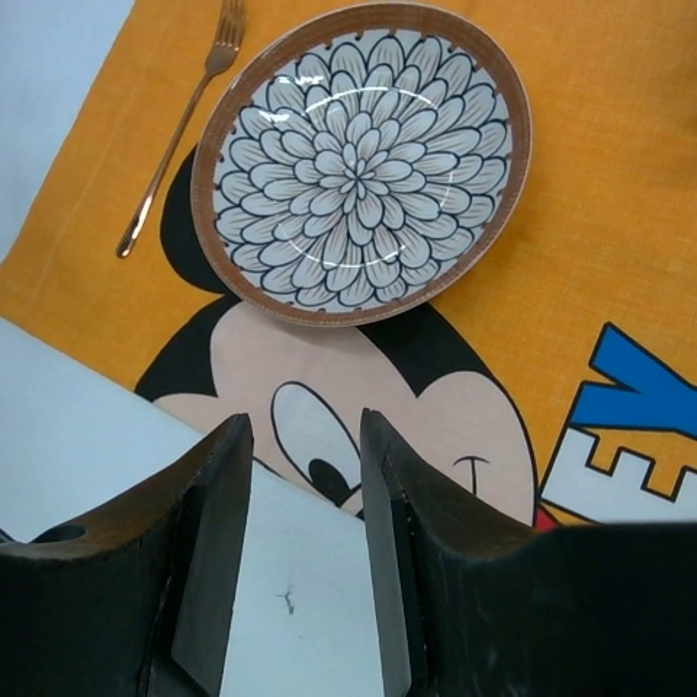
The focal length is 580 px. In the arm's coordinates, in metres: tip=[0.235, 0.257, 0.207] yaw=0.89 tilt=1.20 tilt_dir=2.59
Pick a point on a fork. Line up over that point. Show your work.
Fork: pixel (230, 29)
Where the gripper would land: (425, 482)
Offset right in the image ≈ -0.121 m
Offset up in the image ≈ 0.332 m
Image right, in the arm's axes = (cos(yaw), sin(yaw)) = (cos(0.89), sin(0.89)) = (0.629, 0.777)
Image up, in the arm's axes = (-sin(yaw), cos(yaw)) = (-0.777, 0.629)
Move = offset right × image right + offset up × image up = -0.121 × (0.629, 0.777) + 0.332 × (-0.777, 0.629) = (-0.334, 0.115) m
Goal = tip + move = (0.235, 0.257) + (-0.334, 0.115) = (-0.099, 0.372) m
Length of the move = √((-0.334)² + 0.115²) = 0.353 m
Already lined up (within 0.02 m)? 0.353 ≥ 0.02, so no
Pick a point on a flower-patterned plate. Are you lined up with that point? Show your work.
Flower-patterned plate: pixel (362, 163)
Where the gripper would land: (425, 482)
Offset right in the image ≈ -0.024 m
Offset up in the image ≈ 0.194 m
Image right, in the arm's axes = (cos(yaw), sin(yaw)) = (cos(0.89), sin(0.89)) = (0.629, 0.777)
Image up, in the arm's axes = (-sin(yaw), cos(yaw)) = (-0.777, 0.629)
Move = offset right × image right + offset up × image up = -0.024 × (0.629, 0.777) + 0.194 × (-0.777, 0.629) = (-0.166, 0.103) m
Goal = tip + move = (0.235, 0.257) + (-0.166, 0.103) = (0.069, 0.360) m
Length of the move = √((-0.166)² + 0.103²) = 0.195 m
Lined up (within 0.02 m)? 0.195 ≥ 0.02, so no
